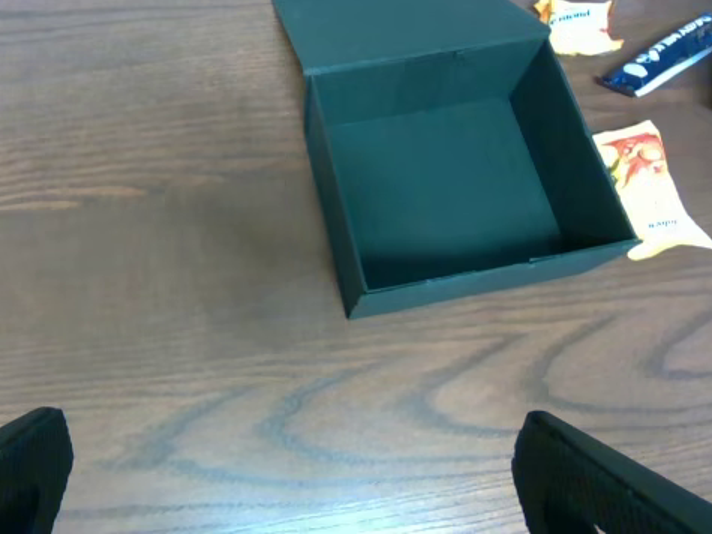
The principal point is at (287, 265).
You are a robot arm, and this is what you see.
Relative to the gripper's fingertips, what are the x, y and z of the lid? Camera axes x right, y down, z forward; units centimeters.
[5.3, -23.3, 31.6]

Using camera axes x right, y down, z forward, what displacement in centimeters would take the gripper's fingertips to the yellow packet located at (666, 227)?
[30.4, -6.4, 29.2]

